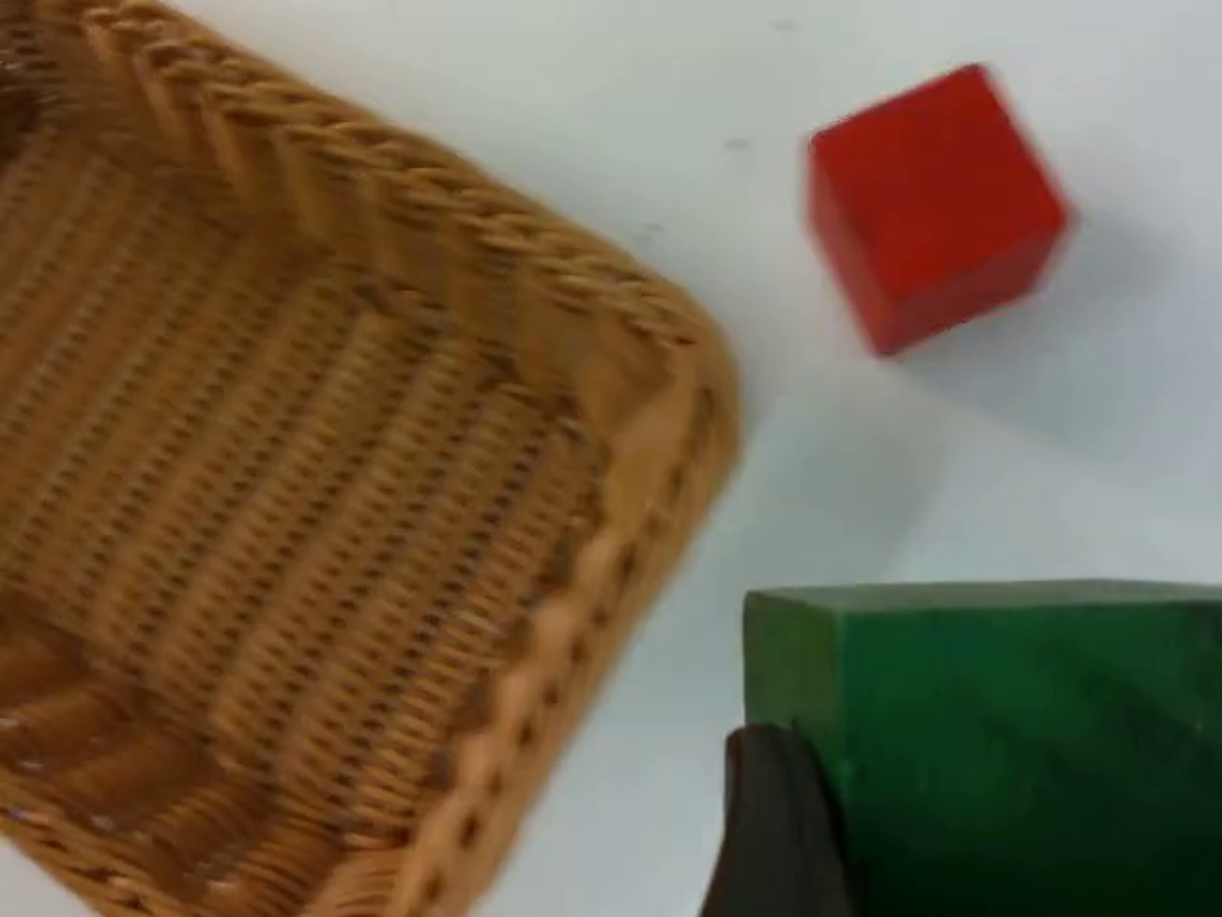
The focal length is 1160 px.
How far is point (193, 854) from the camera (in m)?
0.287
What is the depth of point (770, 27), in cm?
35.6
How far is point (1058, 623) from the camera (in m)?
0.101
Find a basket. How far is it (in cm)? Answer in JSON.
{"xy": [573, 362], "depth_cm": 31.1}
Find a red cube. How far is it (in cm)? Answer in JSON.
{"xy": [934, 201], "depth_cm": 28.6}
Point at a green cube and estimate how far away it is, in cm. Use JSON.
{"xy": [993, 746], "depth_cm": 9.9}
